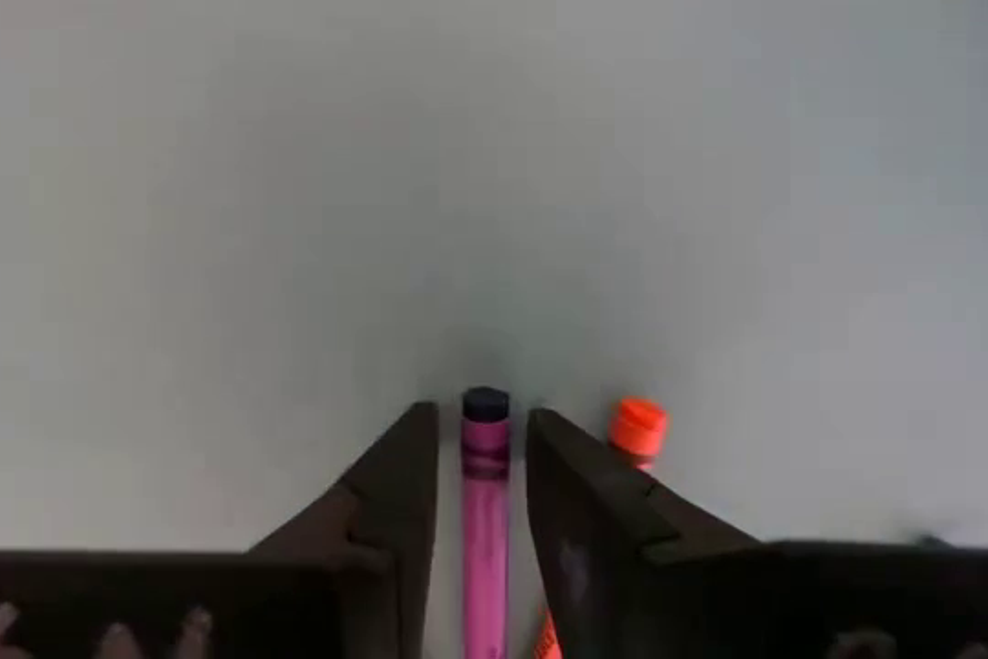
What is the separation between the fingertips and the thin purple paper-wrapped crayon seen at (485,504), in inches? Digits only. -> 0.6
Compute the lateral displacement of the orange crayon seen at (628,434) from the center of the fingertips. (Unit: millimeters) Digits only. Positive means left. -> -24
